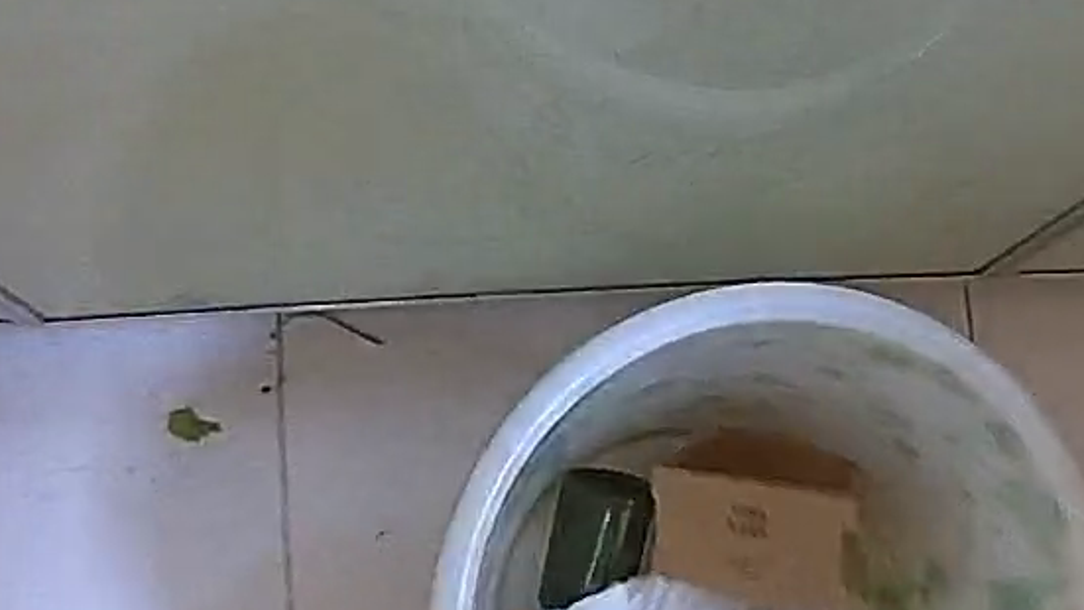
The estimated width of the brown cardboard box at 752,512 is 0.060 m.
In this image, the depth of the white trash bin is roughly 0.352 m.
